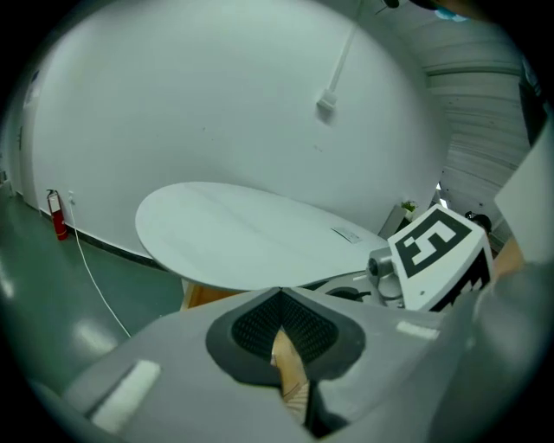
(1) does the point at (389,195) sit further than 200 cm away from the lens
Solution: no
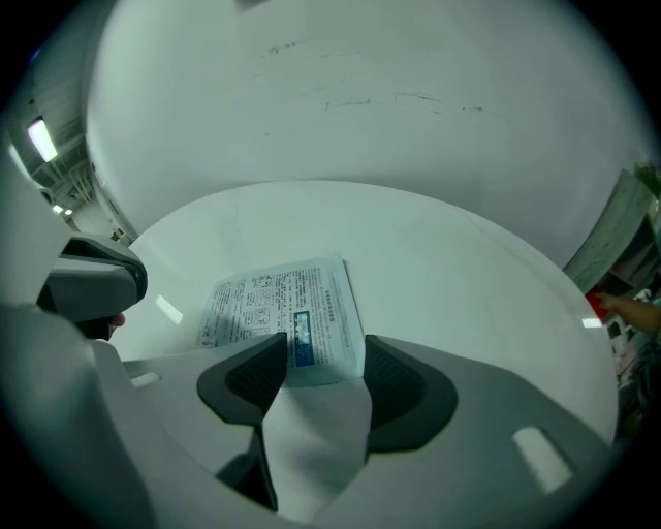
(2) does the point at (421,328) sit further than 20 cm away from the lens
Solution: no
